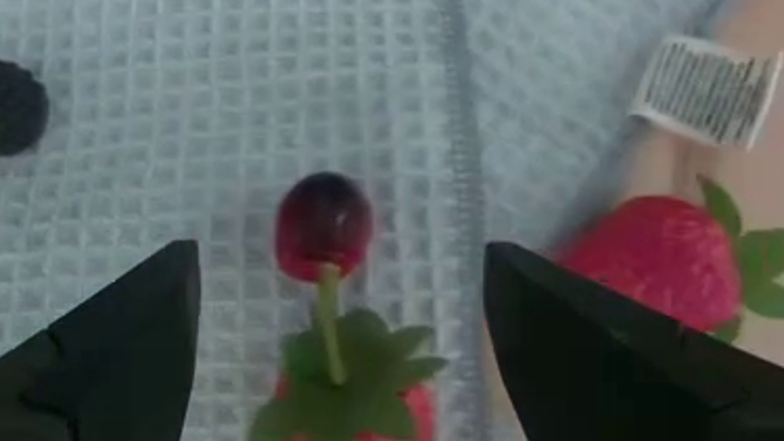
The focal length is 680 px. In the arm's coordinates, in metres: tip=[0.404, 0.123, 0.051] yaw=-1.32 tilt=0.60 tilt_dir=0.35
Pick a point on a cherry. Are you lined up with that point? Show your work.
Cherry: pixel (325, 224)
Spot straight below the gripper: (357, 284)
Offset right in the image ≈ -0.006 m
Offset up in the image ≈ 0.011 m
Image right, in the arm's axes = (cos(yaw), sin(yaw)) = (cos(-1.32), sin(-1.32)) = (0.248, -0.969)
Image up, in the arm's axes = (-sin(yaw), cos(yaw)) = (0.969, 0.248)
Move = offset right × image right + offset up × image up = -0.006 × (0.248, -0.969) + 0.011 × (0.969, 0.248) = (0.009, 0.009) m
Target = tip + move = (0.404, 0.123) + (0.009, 0.009) = (0.413, 0.132) m
Distance to move = √(0.009² + 0.009²) = 0.013 m
Lined up (within 0.02 m)? 0.013 < 0.02, so yes
